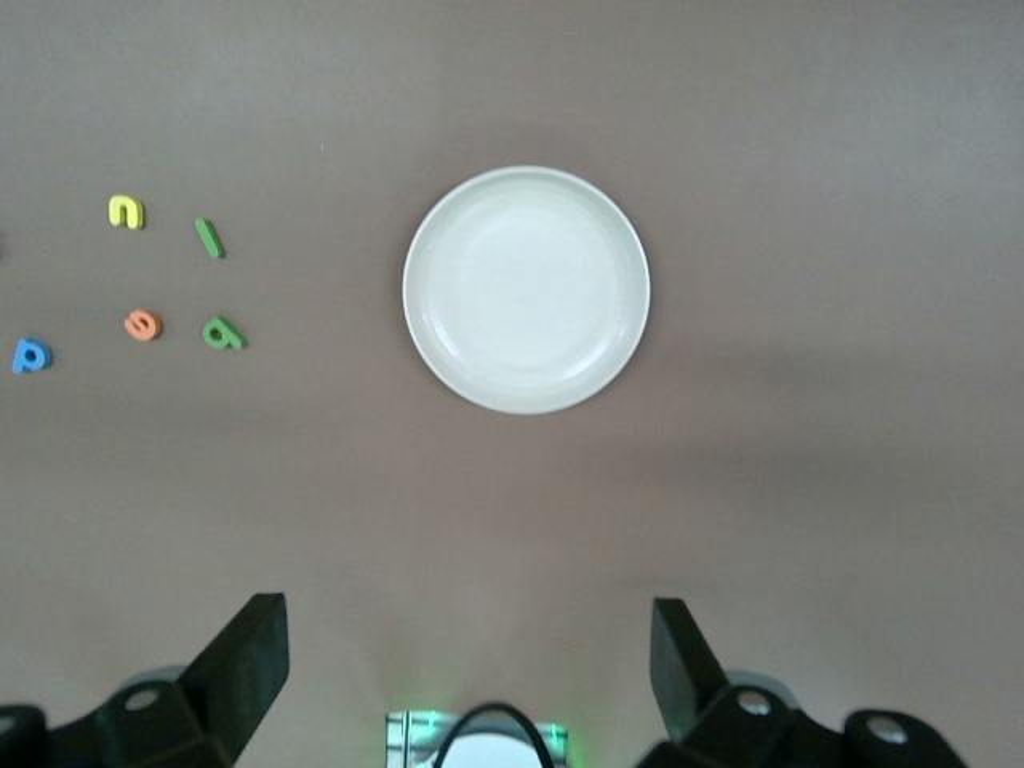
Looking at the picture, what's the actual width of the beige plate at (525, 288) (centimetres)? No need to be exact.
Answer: Around 20 cm
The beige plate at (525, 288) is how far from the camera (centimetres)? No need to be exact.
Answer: Around 51 cm
